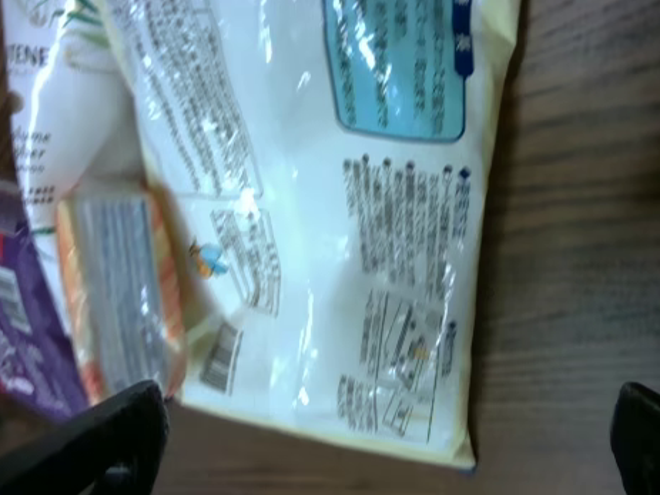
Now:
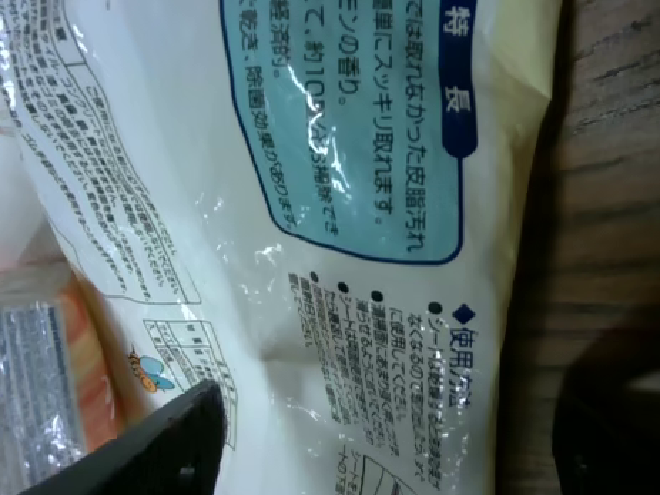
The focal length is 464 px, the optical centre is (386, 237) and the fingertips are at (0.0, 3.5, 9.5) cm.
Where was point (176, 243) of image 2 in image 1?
[252, 145]
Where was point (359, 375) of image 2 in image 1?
[391, 227]
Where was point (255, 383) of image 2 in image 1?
[305, 252]
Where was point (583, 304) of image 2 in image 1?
[533, 185]
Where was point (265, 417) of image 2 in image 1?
[305, 282]
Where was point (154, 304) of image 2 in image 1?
[222, 199]
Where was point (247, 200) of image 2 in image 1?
[322, 107]
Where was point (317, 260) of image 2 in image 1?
[368, 145]
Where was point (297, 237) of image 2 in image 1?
[355, 131]
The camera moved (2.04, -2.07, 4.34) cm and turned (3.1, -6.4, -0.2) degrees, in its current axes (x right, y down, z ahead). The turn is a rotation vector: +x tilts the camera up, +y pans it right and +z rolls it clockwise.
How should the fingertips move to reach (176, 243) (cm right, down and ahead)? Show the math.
In image 1: (252, 145)
Lens distortion: small
With the camera's turn undone = (252, 145) rotated by (-3.1, 6.4, 0.2) degrees = (308, 172)
Parallax in x = 308 - 176 = 132 px
Pixels from centre = 308 - 386 = -78 px
Depth = (focal length * move right - pixels from centre * move ahead) / parallax = (464 * 2.04 - (-78) * 4.34) / 132 = (946.56 - (-338.52)) / 132 = 1285.08 / 132 = 9.7 cm
Right of the camera = (x - centre x) * depth / focal length = (176 - 386) * 9.7 / 464 = -4.4 cm
Down from the camera = (y - centre y) * depth / focal length = (243 - 237) * 9.7 / 464 = 0.1 cm
Offset = (right, down, depth) - fingertips = (-4.4, 0.1, 9.7) - (0.0, 3.5, 9.5) = (-4.4, -3.4, 0.2) cm
Between the fingers? no
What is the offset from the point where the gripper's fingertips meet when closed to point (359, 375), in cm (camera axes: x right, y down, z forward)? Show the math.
In image 1: (391, 227)
Lens distortion: small
With the camera's turn undone = (391, 227) rotated by (-3.1, 6.4, 0.2) degrees = (443, 252)
Parallax in y = 252 - 375 = -123 px
Pixels from centre = 252 - 237 = 15 px
Depth = (focal length * move down - pixels from centre * move ahead) / parallax = (464 * (-2.07) - 15 * 4.34) / (-123) = (-960.48 - 65.1) / (-123) = -1025.58 / (-123) = 8.3 cm
Right of the camera = (x - centre x) * depth / focal length = (359 - 386) * 8.3 / 464 = -0.5 cm
Down from the camera = (y - centre y) * depth / focal length = (375 - 237) * 8.3 / 464 = 2.5 cm
Offset = (right, down, depth) - fingertips = (-0.5, 2.5, 8.3) - (0.0, 3.5, 9.5) = (-0.5, -1.0, -1.2) cm
Between the fingers? maybe
